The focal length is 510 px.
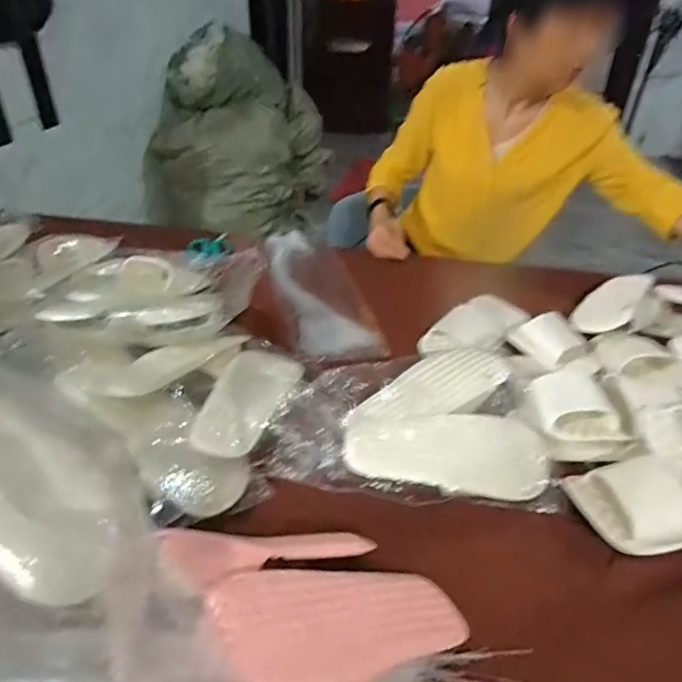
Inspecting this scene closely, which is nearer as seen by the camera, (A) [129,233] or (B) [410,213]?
(A) [129,233]

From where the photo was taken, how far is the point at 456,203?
1201 millimetres

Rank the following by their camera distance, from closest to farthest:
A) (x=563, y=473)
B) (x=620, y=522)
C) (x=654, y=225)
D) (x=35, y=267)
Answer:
1. (x=620, y=522)
2. (x=563, y=473)
3. (x=35, y=267)
4. (x=654, y=225)

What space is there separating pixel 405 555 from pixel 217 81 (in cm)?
255.6

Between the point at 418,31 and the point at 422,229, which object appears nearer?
the point at 422,229

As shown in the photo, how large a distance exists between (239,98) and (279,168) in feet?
1.270

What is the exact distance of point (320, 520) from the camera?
0.606m

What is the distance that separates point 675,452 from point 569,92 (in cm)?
77.0

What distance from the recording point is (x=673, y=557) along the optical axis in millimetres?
527

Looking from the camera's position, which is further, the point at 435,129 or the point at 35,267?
the point at 435,129

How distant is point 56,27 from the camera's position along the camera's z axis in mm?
1750

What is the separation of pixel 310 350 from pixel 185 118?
211.8cm

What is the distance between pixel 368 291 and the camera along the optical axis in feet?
3.154

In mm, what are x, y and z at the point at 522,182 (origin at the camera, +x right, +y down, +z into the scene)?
(397, -348, 1125)

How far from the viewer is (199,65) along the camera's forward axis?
2506mm

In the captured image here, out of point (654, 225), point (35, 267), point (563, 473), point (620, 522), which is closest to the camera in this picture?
point (620, 522)

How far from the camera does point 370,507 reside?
617mm

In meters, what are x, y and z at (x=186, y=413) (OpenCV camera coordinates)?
(-0.180, 0.084, 0.596)

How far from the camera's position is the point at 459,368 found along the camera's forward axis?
2.227ft

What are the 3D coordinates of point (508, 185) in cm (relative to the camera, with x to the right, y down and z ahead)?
(37.1, -34.4, 113.7)

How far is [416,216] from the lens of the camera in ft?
4.290

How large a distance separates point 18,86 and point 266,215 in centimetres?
130.4

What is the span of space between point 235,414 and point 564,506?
0.384 m
